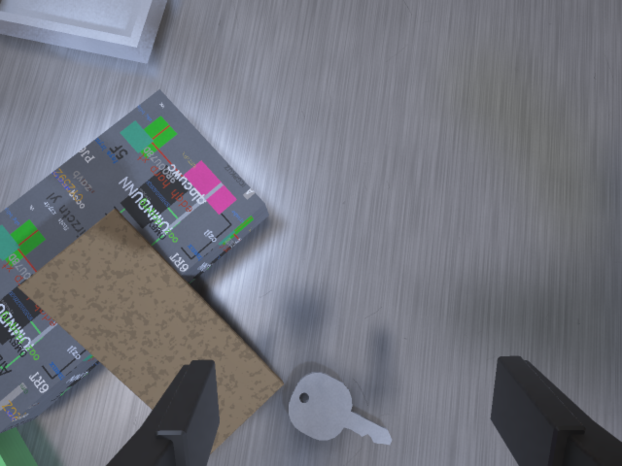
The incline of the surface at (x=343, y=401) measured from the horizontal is 0°.
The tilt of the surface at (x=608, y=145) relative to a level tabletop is 0°.
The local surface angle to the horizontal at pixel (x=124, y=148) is 0°.
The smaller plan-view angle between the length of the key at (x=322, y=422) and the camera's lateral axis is 26°.
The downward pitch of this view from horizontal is 79°.
